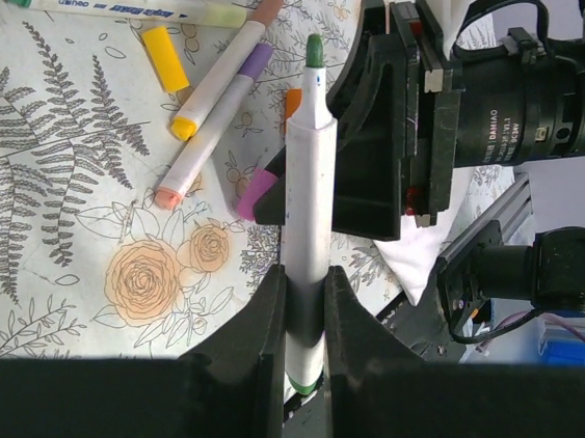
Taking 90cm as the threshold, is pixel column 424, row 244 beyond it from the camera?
no

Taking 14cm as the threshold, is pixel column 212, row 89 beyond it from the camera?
yes

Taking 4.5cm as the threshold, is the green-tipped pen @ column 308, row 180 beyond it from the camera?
yes

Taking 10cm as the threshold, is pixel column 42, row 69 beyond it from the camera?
yes

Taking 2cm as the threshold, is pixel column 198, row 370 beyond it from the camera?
yes

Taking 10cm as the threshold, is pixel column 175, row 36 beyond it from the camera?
yes

